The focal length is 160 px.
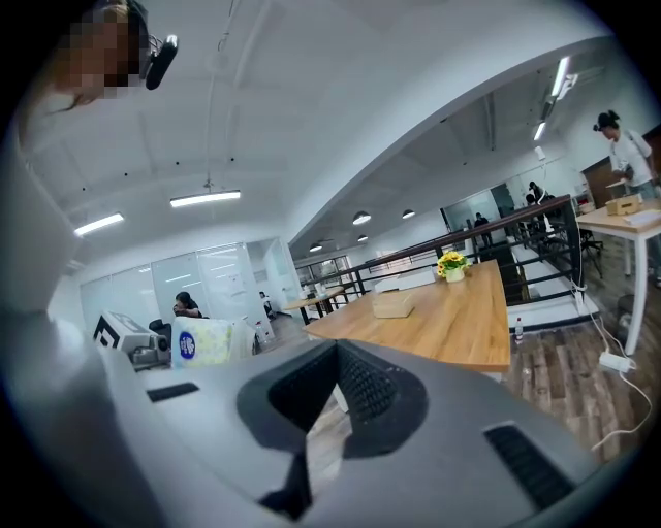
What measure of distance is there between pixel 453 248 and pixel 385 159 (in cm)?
628.1

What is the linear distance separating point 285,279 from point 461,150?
272.04 inches

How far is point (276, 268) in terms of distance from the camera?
14.786 feet

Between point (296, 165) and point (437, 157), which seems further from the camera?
point (437, 157)

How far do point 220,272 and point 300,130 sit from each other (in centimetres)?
332.3

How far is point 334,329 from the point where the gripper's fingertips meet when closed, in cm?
73.5

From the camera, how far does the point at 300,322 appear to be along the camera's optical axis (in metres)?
3.971

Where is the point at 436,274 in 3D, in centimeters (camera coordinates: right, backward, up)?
(79.5, -107.9, -9.4)

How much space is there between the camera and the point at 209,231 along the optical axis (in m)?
3.014

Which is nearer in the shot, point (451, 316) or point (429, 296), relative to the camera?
point (451, 316)

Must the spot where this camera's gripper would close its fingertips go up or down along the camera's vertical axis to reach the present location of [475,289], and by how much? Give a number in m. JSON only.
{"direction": "down", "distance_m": 0.067}

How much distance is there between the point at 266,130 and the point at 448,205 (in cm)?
695.5

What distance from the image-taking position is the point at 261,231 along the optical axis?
144.78 inches

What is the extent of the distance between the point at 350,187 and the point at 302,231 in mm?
1660

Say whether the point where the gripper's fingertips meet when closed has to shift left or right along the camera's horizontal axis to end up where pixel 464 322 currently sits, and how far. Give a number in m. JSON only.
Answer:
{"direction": "right", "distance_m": 0.420}

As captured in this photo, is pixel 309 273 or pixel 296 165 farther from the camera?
pixel 309 273

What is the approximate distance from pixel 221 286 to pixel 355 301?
313.1 cm

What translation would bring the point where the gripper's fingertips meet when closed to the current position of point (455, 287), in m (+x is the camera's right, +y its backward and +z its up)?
(0.645, -0.581, -0.075)

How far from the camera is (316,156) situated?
7.944 feet

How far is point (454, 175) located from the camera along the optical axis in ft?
15.012

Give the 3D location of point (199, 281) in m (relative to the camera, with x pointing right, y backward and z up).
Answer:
(-2.846, -2.713, -0.389)

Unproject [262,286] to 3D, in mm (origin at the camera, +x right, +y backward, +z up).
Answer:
(-2629, -5469, -873)

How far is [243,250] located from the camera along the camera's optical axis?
3355 millimetres

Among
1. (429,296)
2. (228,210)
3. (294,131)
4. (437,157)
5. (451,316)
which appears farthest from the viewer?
(437,157)

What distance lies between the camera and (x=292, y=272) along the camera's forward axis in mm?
3928

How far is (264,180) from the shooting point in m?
3.280

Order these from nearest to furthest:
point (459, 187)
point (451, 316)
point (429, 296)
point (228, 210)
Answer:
point (451, 316), point (429, 296), point (228, 210), point (459, 187)
